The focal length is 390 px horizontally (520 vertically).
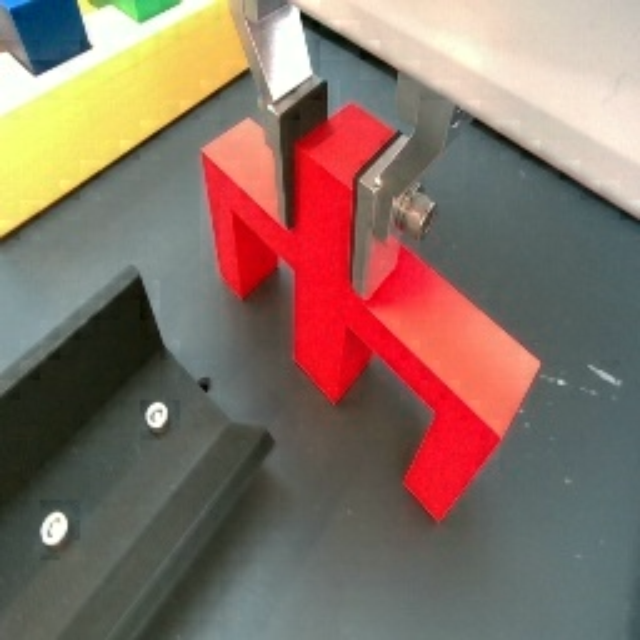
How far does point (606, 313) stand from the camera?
239 mm

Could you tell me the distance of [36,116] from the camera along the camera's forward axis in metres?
0.223

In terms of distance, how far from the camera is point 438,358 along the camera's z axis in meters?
0.134

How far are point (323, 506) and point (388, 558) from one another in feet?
0.107

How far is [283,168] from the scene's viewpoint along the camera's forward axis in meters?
0.137

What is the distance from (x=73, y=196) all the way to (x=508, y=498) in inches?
11.50

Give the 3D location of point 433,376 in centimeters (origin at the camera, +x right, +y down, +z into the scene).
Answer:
(4.1, 1.4, 13.3)

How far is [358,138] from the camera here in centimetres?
13.6

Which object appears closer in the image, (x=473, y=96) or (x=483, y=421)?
(x=473, y=96)

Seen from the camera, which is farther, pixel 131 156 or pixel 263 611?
pixel 131 156

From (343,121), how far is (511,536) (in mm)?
154

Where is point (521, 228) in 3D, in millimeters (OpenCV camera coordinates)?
(145, -48, 270)

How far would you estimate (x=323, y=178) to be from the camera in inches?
5.12

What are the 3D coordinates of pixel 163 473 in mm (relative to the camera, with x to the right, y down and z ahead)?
(-66, 51, 172)

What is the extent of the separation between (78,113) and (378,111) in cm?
22.1

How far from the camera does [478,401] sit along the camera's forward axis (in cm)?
12.7

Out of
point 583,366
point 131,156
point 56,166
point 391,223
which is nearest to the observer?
point 391,223

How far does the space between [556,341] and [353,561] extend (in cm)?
15.5

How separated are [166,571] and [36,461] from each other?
81 mm

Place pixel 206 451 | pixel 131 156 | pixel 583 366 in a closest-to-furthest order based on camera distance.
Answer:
pixel 206 451, pixel 583 366, pixel 131 156

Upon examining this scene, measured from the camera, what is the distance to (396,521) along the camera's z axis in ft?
0.575

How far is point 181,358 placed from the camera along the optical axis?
207 mm

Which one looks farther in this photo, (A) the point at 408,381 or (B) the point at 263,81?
(A) the point at 408,381
